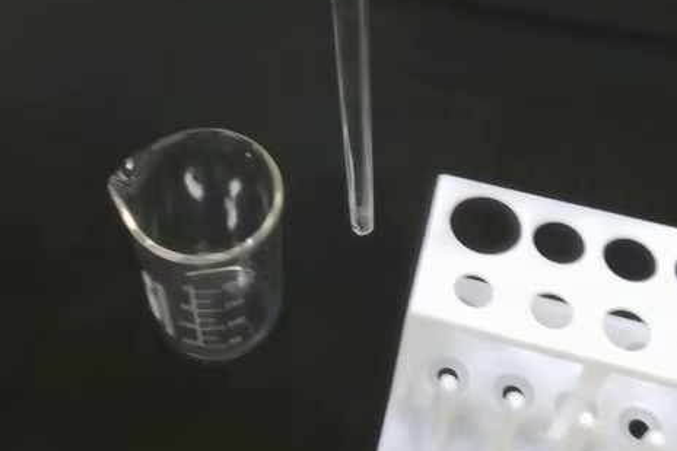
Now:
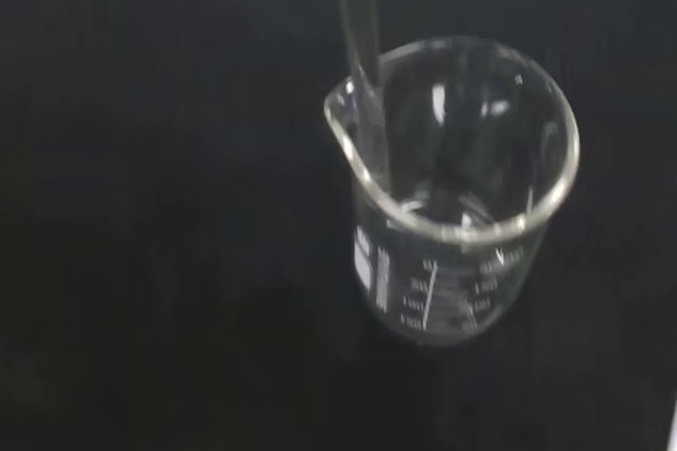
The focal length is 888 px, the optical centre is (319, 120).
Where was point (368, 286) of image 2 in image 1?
[159, 318]
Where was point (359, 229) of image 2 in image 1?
[144, 273]
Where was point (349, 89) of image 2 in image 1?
[128, 166]
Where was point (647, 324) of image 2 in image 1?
[370, 331]
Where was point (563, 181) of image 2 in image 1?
[271, 217]
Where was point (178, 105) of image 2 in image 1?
[16, 199]
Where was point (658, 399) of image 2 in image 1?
[376, 383]
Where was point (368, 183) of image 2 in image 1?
[136, 231]
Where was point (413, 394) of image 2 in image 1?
[197, 399]
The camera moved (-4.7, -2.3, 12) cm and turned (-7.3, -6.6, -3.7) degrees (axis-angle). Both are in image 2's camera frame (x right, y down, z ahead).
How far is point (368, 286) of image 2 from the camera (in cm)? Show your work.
Match in image 1: (159, 318)
Lens distortion: small
Without the rotation = (159, 318) rotated by (7.3, 6.6, 3.7) degrees = (257, 193)
Shift in x = 257 - 368 = -111 px
Pixels from centre = 257 - 319 = -62 px
Depth = (focal length × move right - pixels from centre × move ahead) / shift = (888 × (-4.7) - (-62) × 12) / (-111) = (-4173.6 - (-744)) / (-111) = -3429.6 / (-111) = 30.9 cm
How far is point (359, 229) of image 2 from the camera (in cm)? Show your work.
Match in image 1: (144, 273)
Lens distortion: small
Without the rotation = (144, 273) rotated by (7.3, 6.6, 3.7) degrees = (244, 149)
Shift in x = 244 - 359 = -115 px
Pixels from centre = 244 - 319 = -75 px
Depth = (focal length × move right - pixels from centre × move ahead) / shift = (888 × (-4.7) - (-75) × 12) / (-115) = (-4173.6 - (-900)) / (-115) = -3273.6 / (-115) = 28.5 cm
